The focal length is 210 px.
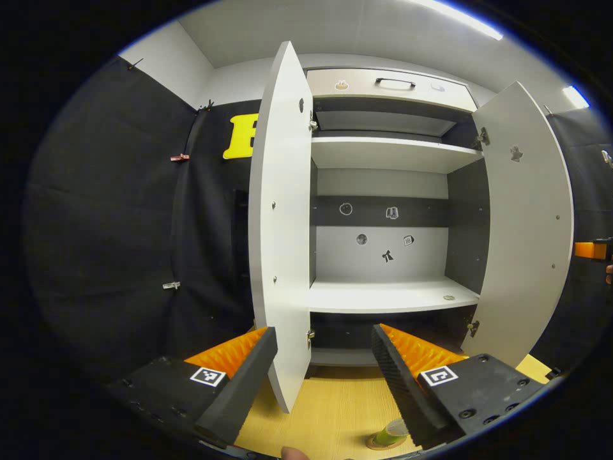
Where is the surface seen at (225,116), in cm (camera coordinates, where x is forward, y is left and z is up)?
(96.8, 49.3, 75.6)

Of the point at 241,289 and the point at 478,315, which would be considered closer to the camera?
the point at 478,315

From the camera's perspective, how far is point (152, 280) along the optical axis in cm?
73.4

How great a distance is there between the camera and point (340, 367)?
0.563 m

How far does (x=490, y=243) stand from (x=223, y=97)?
1.570 m

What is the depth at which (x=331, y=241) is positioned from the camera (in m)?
0.744

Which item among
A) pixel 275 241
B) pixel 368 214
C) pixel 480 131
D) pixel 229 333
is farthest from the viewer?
pixel 229 333

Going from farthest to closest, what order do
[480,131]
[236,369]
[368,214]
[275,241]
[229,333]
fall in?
[229,333], [368,214], [480,131], [275,241], [236,369]

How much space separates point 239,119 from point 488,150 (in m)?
1.177

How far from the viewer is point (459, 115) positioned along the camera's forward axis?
400mm

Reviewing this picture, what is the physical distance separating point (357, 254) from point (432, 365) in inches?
26.37

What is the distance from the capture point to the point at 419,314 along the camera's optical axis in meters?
0.659

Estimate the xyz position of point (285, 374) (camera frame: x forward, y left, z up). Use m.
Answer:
(0.258, 0.041, -0.269)

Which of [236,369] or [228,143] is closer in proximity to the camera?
[236,369]

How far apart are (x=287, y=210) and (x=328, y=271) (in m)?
0.505

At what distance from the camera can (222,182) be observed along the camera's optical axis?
37.74 inches

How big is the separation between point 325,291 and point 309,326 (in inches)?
5.83

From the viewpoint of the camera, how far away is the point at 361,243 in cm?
72.4

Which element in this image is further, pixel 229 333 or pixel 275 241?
pixel 229 333

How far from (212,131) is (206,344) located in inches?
55.78

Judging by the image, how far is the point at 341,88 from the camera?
428 mm

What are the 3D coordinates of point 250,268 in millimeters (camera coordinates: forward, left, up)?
(215, 62, -48)

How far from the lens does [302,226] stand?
40.5cm
